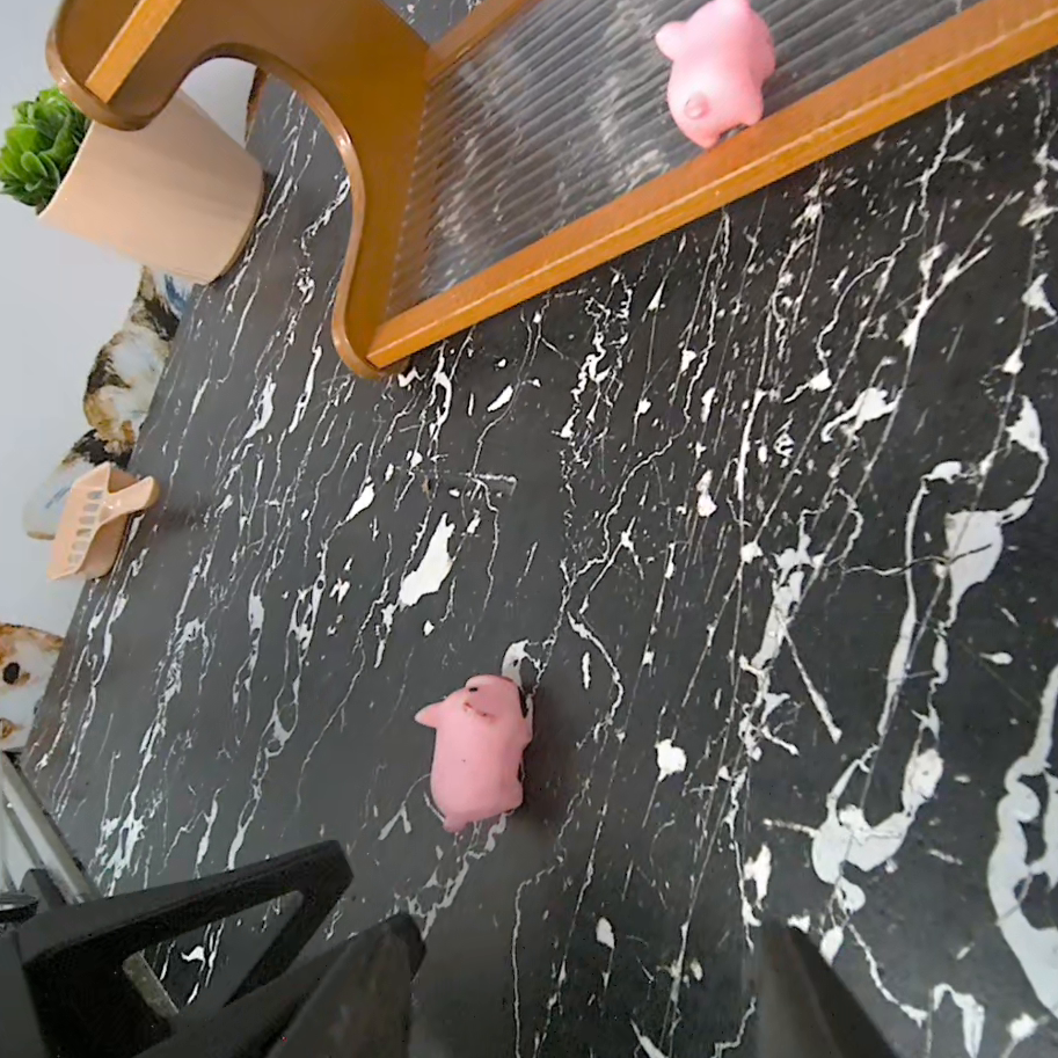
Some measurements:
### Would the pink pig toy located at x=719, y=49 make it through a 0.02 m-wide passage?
No

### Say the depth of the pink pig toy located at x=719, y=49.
Approximately 24.4 cm

